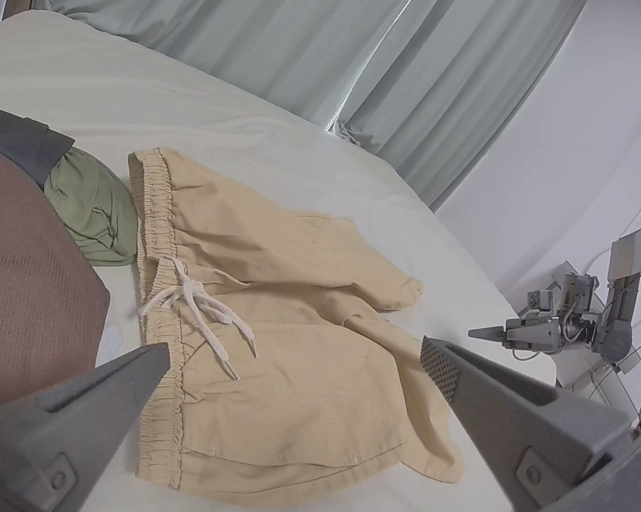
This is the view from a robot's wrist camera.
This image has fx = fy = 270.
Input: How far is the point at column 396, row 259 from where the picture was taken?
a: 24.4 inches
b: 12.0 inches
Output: a
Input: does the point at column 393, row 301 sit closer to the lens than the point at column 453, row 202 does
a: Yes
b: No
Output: a
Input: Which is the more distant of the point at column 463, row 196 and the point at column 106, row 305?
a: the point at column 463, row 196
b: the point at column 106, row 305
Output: a
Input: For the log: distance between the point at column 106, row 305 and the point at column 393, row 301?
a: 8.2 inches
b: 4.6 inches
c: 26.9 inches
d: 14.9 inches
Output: d
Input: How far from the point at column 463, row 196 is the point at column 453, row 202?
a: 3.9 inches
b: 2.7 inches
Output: a
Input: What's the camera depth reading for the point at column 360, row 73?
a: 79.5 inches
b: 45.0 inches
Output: b
